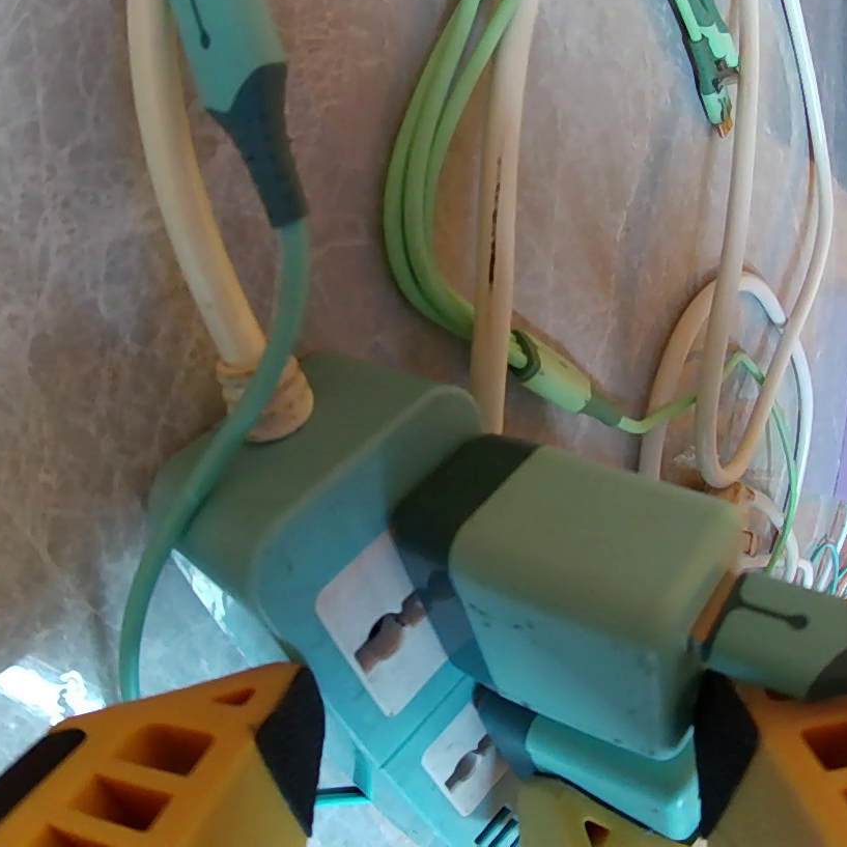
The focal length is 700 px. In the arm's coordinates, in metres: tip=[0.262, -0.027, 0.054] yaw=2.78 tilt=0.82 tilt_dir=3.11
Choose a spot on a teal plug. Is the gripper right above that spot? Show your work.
Teal plug: pixel (582, 574)
Going straight down, the gripper lands at: (395, 629)
Error right in the picture ≈ 0.006 m
Error up in the picture ≈ 0.019 m
Picture right, in the arm's axes = (cos(yaw), sin(yaw)) = (cos(2.78), sin(2.78)) = (-0.935, 0.354)
Picture up, in the arm's axes = (-sin(yaw), cos(yaw)) = (-0.354, -0.935)
Move = error right × picture right + error up × picture up = 0.006 × (-0.935, 0.354) + 0.019 × (-0.354, -0.935) = (-0.012, -0.016) m
New position = tip + move = (0.262, -0.027) + (-0.012, -0.016) = (0.250, -0.043) m
Length of the move = √((-0.012)² + (-0.016)²) = 0.02000 m
Lined up (within 0.02 m)? 0.02000 ≥ 0.02, so no
